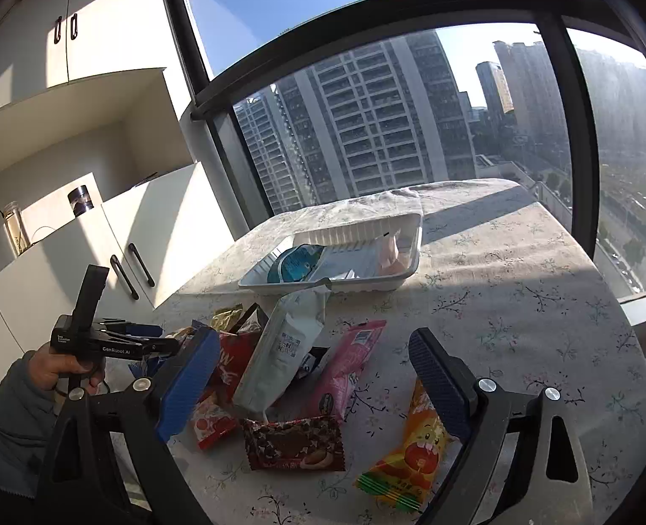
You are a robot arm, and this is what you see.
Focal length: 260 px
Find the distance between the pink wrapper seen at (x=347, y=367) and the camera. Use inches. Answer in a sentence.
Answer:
Relative to the camera, the pink wrapper seen at (x=347, y=367) sits at a depth of 7.9 inches.
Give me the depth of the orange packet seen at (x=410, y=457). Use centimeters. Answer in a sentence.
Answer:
From the viewpoint of this photo, the orange packet seen at (x=410, y=457) is 11.2 centimeters away.
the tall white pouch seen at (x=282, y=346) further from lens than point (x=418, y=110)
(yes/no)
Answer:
No.
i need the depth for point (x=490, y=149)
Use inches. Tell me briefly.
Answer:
Point (x=490, y=149) is at a depth of 22.6 inches.
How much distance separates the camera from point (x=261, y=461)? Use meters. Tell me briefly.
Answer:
The range from the camera to point (x=261, y=461) is 0.147 meters.
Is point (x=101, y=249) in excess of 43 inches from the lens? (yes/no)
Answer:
No.
